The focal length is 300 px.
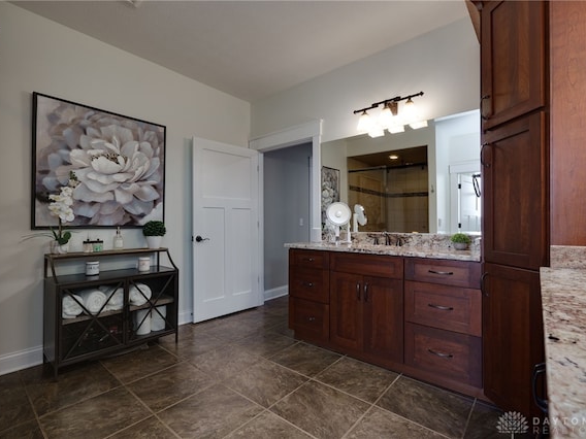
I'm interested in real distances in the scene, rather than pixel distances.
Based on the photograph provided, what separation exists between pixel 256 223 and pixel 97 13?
8.17 feet

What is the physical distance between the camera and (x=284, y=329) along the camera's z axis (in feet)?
10.1

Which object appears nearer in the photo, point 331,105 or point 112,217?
point 112,217

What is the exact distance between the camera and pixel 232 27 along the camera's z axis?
2.46 meters

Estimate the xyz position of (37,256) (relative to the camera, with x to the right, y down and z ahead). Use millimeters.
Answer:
(-1956, 280, 2238)

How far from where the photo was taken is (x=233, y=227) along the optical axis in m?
3.57

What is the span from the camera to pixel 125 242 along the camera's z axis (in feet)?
9.03

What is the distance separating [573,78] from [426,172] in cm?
133

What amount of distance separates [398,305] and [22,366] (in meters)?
2.79

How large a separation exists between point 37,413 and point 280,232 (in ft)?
10.6

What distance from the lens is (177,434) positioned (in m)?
1.53

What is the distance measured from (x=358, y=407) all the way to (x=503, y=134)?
5.57 ft

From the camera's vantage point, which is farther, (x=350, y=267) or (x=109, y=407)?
(x=350, y=267)

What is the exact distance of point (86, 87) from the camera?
252 cm

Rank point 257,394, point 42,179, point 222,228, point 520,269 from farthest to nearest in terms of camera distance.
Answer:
point 222,228 → point 42,179 → point 257,394 → point 520,269

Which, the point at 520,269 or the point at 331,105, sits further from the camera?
the point at 331,105

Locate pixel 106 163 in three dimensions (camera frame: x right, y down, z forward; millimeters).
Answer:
(-1616, -488, 2556)

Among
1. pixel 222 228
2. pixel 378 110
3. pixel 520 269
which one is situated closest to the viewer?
pixel 520 269

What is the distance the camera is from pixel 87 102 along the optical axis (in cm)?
252

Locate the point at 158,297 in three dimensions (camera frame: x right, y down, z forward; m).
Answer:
(-1.18, 0.68, 2.59)

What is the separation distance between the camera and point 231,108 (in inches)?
148

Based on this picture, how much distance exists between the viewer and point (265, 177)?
13.9 feet

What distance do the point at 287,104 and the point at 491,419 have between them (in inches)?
131
